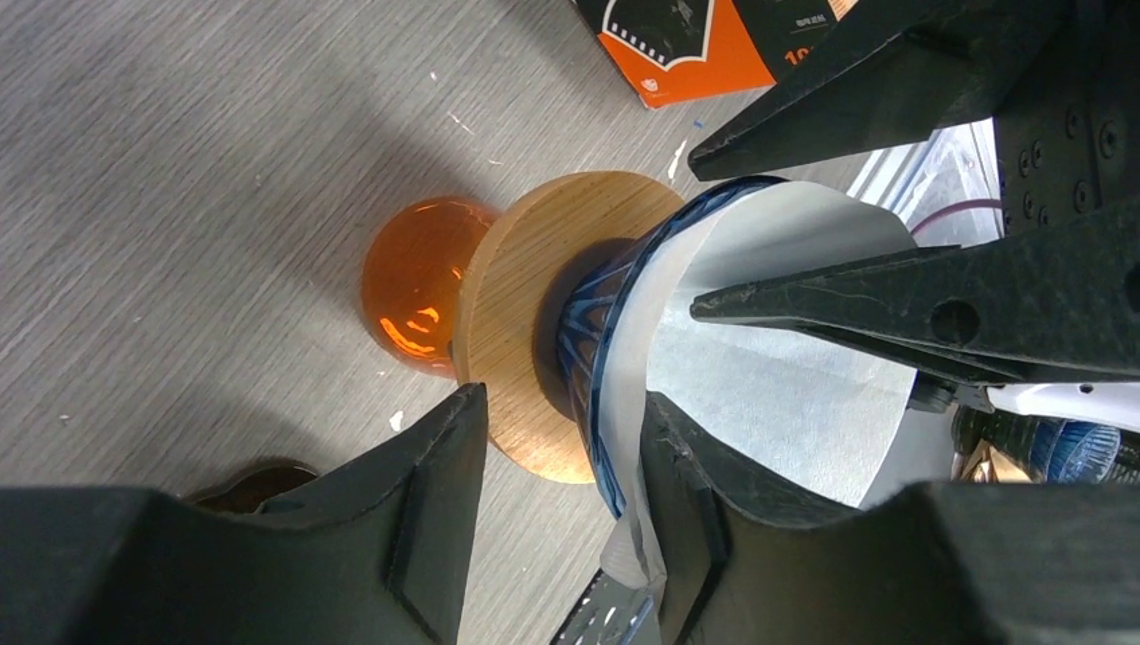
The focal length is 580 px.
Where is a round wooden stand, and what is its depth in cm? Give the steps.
Pixel: (580, 218)
Endpoints: (504, 451), (595, 173)
Apparent size = √((595 - 504)² + (451 - 173)²) = 293 px
Real size ≈ 8.5 cm
Depth = focal length × real size / apparent size = 580 × 8.5 / 293 = 16.8 cm
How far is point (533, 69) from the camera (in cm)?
30.5
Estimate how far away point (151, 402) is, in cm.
23.6
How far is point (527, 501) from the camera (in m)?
0.356
